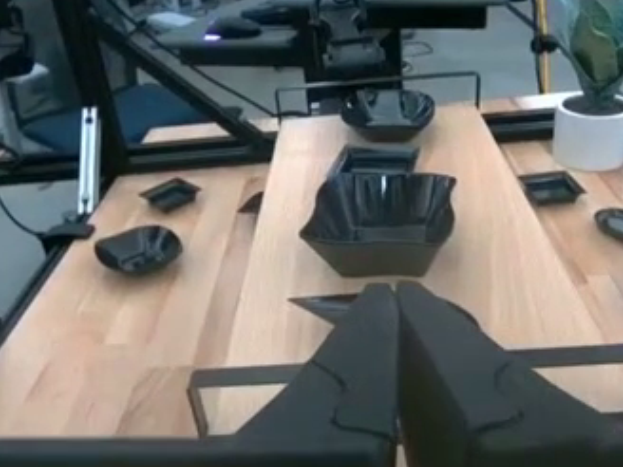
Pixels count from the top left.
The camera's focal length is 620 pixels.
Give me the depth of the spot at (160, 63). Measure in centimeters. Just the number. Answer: 83.1
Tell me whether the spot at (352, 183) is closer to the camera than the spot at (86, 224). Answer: yes
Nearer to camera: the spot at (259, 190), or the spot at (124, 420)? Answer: spot at (124, 420)
